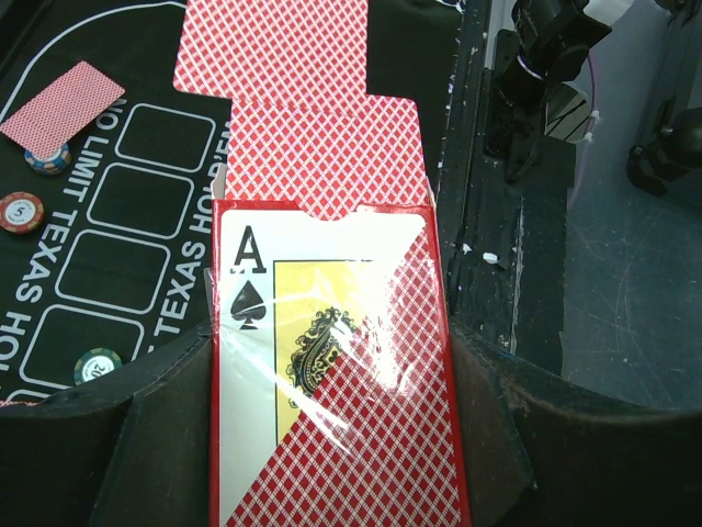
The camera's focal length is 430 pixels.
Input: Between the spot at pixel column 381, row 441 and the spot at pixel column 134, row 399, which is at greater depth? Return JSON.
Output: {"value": "spot at pixel column 381, row 441"}
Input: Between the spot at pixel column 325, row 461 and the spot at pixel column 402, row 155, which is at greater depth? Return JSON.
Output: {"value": "spot at pixel column 402, row 155"}
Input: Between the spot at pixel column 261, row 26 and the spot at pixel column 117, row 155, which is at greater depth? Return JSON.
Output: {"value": "spot at pixel column 117, row 155"}
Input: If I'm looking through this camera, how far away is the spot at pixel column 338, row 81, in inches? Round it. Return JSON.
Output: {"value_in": 6}
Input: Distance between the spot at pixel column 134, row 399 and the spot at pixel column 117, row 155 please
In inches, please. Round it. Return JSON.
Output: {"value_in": 18}
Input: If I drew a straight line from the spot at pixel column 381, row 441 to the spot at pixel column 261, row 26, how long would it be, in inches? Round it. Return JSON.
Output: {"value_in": 5}
